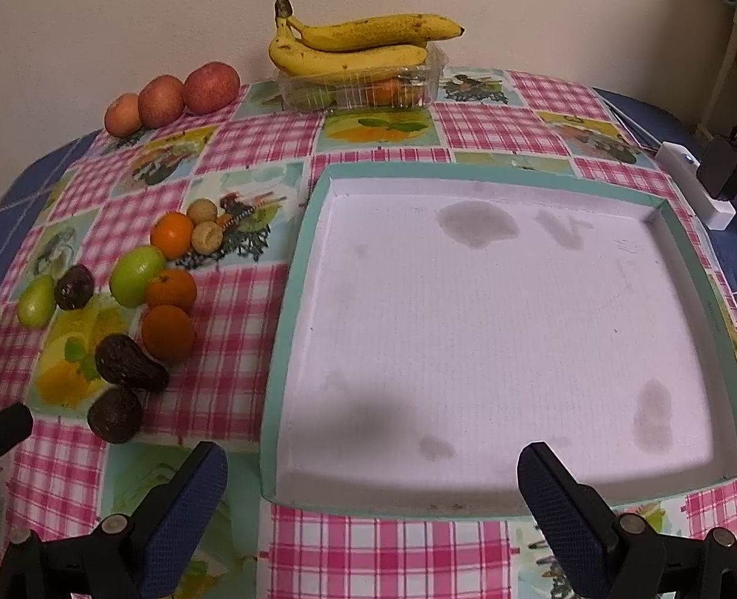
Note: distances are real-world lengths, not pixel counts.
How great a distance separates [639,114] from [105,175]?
0.744 meters

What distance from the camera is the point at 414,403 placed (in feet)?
0.631

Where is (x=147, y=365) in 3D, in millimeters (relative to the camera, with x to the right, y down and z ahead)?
(-138, 38, 200)

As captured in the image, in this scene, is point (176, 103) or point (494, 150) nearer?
point (494, 150)

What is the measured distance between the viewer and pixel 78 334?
0.242 meters

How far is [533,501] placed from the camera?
0.087m

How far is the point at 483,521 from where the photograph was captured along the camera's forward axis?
0.493 feet

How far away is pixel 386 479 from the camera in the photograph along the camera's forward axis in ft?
0.562

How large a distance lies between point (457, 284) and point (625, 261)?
143 mm

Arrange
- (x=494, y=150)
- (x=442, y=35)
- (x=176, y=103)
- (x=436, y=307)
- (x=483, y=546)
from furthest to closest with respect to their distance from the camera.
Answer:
1. (x=176, y=103)
2. (x=442, y=35)
3. (x=494, y=150)
4. (x=436, y=307)
5. (x=483, y=546)

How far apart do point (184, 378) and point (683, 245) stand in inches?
15.09

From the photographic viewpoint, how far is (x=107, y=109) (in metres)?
0.413

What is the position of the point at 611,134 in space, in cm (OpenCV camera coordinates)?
(29.2, -21.0, 35.3)

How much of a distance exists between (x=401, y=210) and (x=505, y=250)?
0.270 ft

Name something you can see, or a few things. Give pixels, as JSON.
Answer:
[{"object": "clear box", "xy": [353, 96]}]

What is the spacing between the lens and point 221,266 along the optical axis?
264mm

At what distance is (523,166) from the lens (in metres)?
0.298

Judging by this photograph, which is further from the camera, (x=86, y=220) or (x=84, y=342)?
(x=86, y=220)
